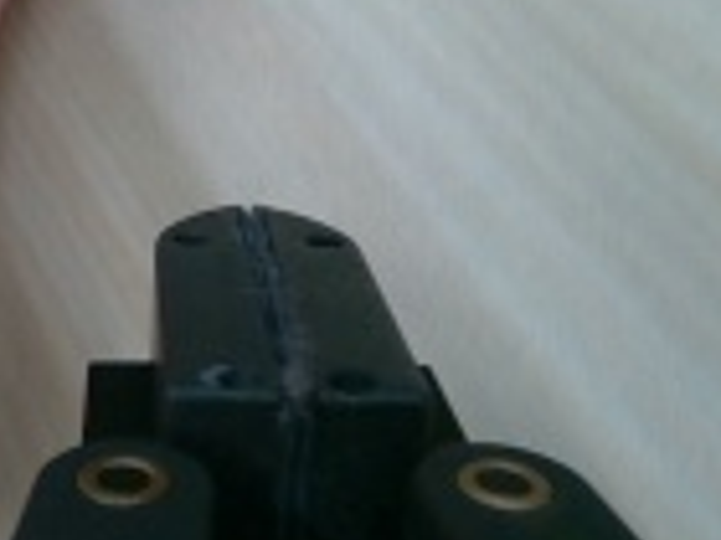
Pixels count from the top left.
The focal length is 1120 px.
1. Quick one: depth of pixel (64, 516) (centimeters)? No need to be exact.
6
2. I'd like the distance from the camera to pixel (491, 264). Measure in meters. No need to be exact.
0.15
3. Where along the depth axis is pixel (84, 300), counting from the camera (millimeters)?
149
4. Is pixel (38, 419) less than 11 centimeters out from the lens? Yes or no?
No.
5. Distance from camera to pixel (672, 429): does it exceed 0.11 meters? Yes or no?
Yes.
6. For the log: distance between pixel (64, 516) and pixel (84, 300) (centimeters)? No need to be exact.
9
